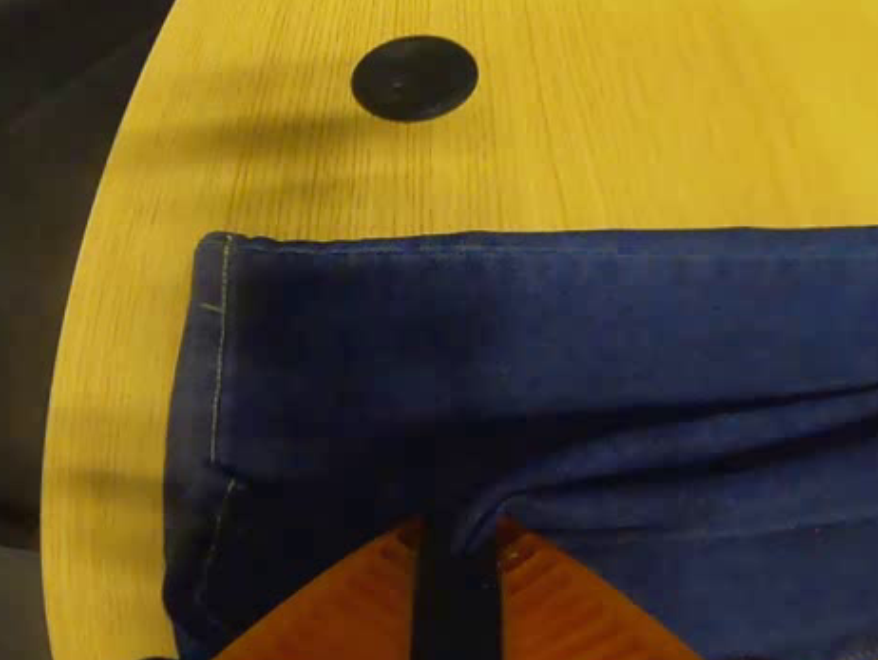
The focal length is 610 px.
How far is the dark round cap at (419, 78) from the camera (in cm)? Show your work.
Physical size ≈ 5.2 cm
Edge pixels: (350, 78), (477, 78)
Size in the image = 477 - 350 = 127 px
Depth = focal length × physical size / size in the image = 610 × 5.2 / 127 = 25.0 cm
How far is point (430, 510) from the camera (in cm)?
16.0
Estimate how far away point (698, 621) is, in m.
0.139
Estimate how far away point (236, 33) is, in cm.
25.4
